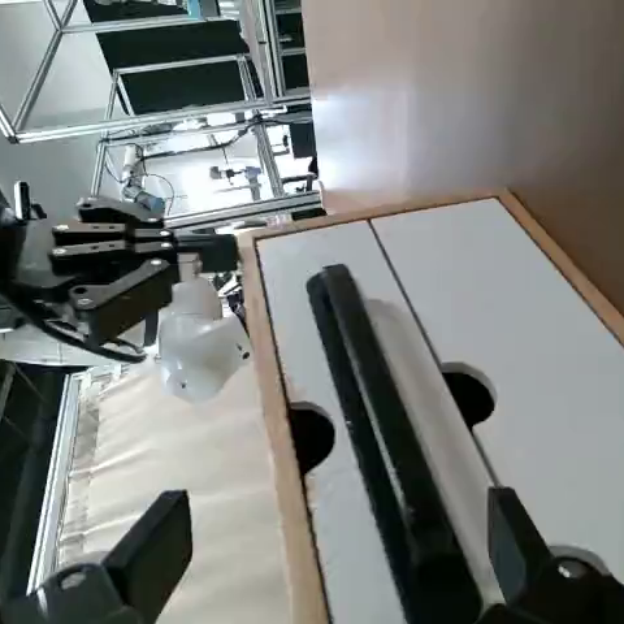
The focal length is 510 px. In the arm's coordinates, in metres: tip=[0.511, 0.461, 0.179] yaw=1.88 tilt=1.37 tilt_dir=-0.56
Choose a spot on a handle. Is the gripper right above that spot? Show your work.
Handle: at (377, 428)
Going straight down, the gripper lands: right of the picture
Error right in the picture ≈ -0.043 m
Error up in the picture ≈ -0.042 m
Picture right, in the arm's axes = (cos(yaw), sin(yaw)) = (cos(1.88), sin(1.88)) = (-0.304, 0.953)
Picture up, in the arm's axes = (-sin(yaw), cos(yaw)) = (-0.953, -0.304)
Move = error right * picture right + error up * picture up = -0.043 * (-0.304, 0.953) + (-0.042) * (-0.953, -0.304) = (0.053, -0.028) m
Target = tip + move = (0.511, 0.461) + (0.053, -0.028) = (0.564, 0.433) m
Distance to move = sqrt(0.053^2 + (-0.028)^2) = 0.060 m
Lined up (within 0.02 m)? 0.060 >= 0.02, so no
